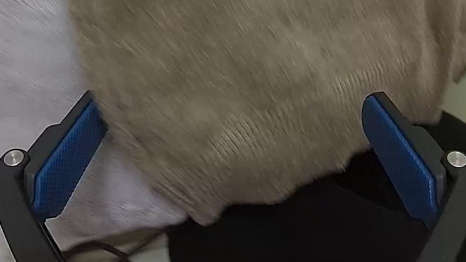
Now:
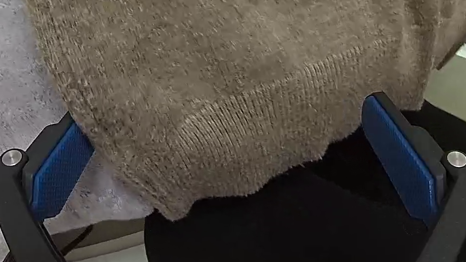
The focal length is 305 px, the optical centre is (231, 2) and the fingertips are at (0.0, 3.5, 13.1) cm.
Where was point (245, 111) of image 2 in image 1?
[277, 125]
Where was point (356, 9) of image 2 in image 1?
[380, 30]
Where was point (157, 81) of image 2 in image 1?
[195, 99]
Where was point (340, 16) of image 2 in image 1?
[365, 36]
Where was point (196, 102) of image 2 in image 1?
[231, 117]
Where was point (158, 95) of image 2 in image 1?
[194, 112]
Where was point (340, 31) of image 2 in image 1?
[365, 50]
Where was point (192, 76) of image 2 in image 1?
[228, 94]
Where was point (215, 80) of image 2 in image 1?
[250, 97]
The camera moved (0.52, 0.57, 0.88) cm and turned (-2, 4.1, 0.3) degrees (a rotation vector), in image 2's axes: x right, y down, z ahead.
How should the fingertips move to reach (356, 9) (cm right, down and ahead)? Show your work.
Match in image 1: (380, 30)
Lens distortion: too large to triangulate
Estimated depth ~ 14.2 cm
Right of the camera ~ 6.2 cm
Down from the camera ~ 0.4 cm
From the fingertips = (right, down, depth) - fingertips = (6.2, 0.4, 14.2) - (0.0, 3.5, 13.1) = (6.2, -3.1, 1.1) cm
If I closed now, would that point be between the fingertips? no
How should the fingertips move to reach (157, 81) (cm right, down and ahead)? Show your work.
Match in image 1: (195, 99)
Lens distortion: too large to triangulate
Estimated depth ~ 11.1 cm
Right of the camera ~ -2.8 cm
Down from the camera ~ 3.0 cm
From the fingertips = (right, down, depth) - fingertips = (-2.8, 3.0, 11.1) - (0.0, 3.5, 13.1) = (-2.8, -0.5, -2.0) cm
If I closed now, would that point be between the fingertips? maybe
